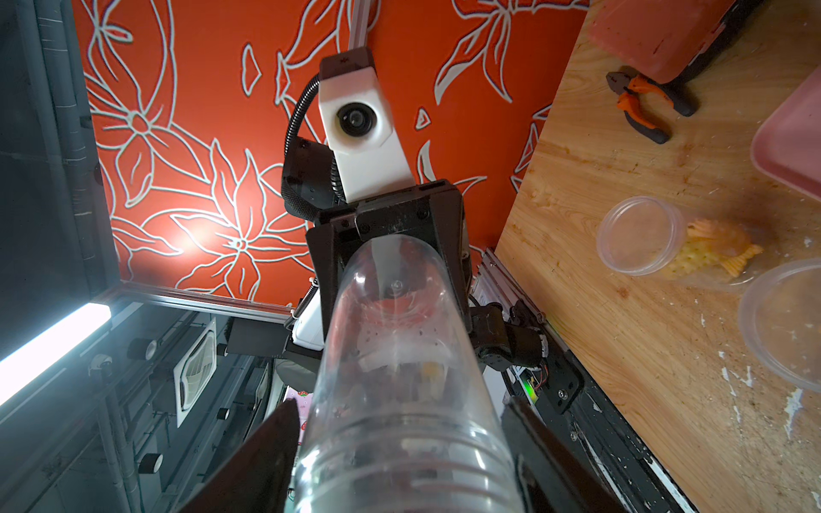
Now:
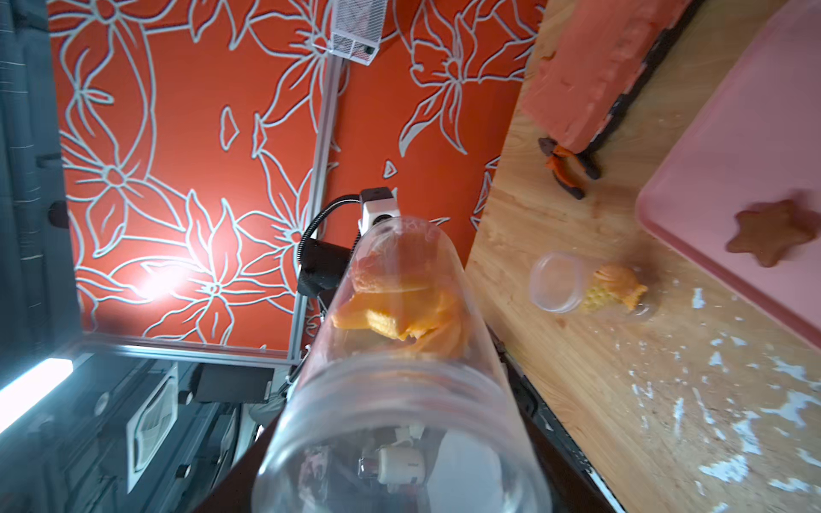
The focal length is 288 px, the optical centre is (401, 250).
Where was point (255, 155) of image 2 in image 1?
[279, 101]
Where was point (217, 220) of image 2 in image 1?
[241, 173]
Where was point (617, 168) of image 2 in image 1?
[722, 99]
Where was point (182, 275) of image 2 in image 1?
[209, 228]
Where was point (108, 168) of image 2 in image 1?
[133, 114]
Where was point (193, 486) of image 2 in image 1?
[232, 427]
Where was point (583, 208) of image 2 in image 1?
[665, 155]
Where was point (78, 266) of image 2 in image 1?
[112, 215]
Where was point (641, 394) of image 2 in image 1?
[735, 380]
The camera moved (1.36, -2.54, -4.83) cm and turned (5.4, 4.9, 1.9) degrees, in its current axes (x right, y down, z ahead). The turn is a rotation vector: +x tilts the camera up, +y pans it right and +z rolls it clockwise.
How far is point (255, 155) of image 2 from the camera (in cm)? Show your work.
Same point in image 1: (279, 101)
Lens distortion: small, but non-square pixels can throw off triangulation
Depth ≈ 65.8 cm
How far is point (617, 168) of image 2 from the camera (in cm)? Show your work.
Same point in image 1: (722, 99)
Lens distortion: small, but non-square pixels can throw off triangulation
Depth ≈ 39.8 cm
